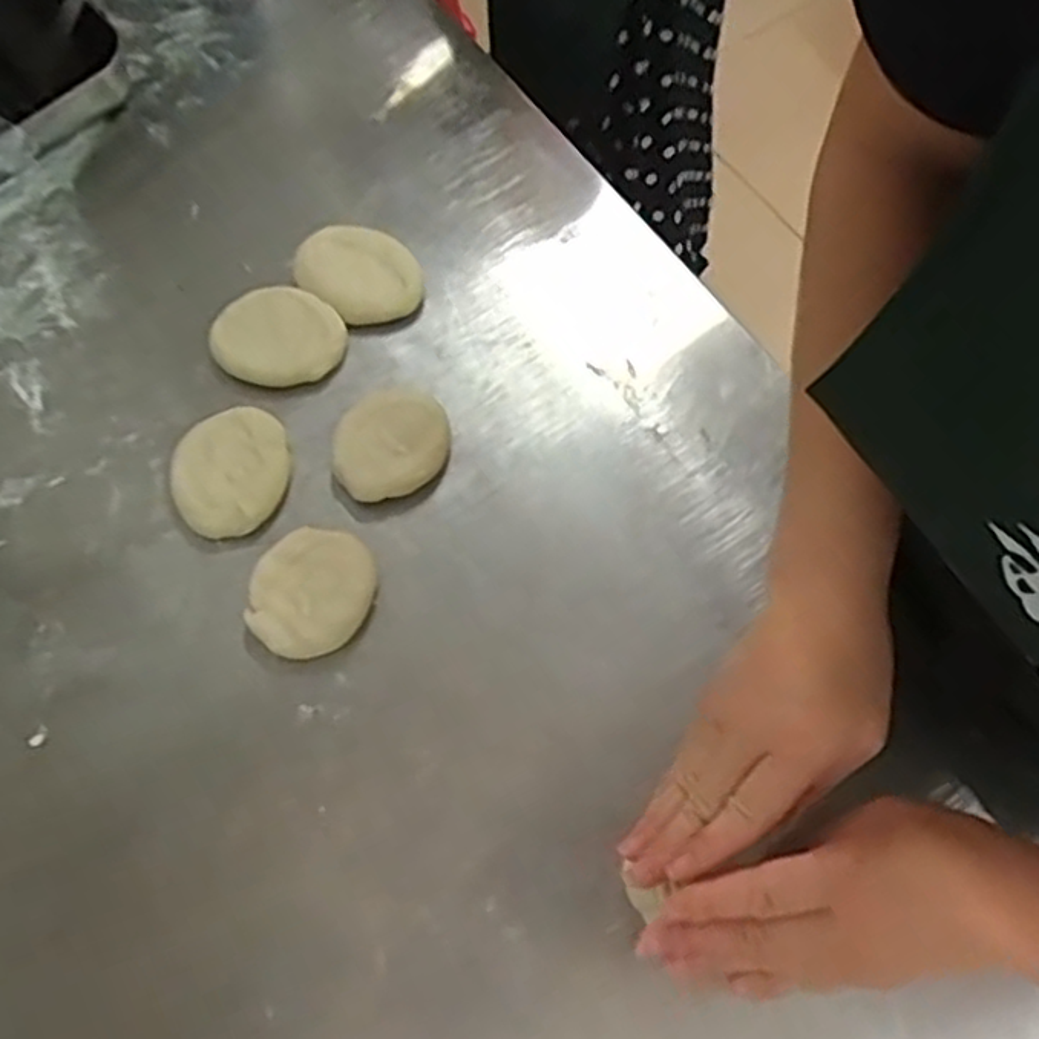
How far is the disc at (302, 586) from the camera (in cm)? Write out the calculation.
Edges: (248, 592), (376, 592)
Real span ≈ 7.3 cm
Apparent span = 376 − 248 = 128 px
Focal length ≈ 960 px
Depth = focal length × real span / apparent span = 960 × 7.3 / 128 = 54.8 cm
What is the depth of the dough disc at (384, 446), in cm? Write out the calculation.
Edges: (332, 446), (450, 446)
Real span ≈ 7.1 cm
Apparent span = 450 − 332 = 118 px
Depth = focal length × real span / apparent span = 960 × 7.1 / 118 = 57.8 cm
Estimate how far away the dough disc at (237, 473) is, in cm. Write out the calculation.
Edges: (230, 408), (229, 540)
Real span ≈ 7.9 cm
Apparent span = √((230 − 229)² + (540 − 408)²) = 132 px
Depth = focal length × real span / apparent span = 960 × 7.9 / 132 = 57.5 cm
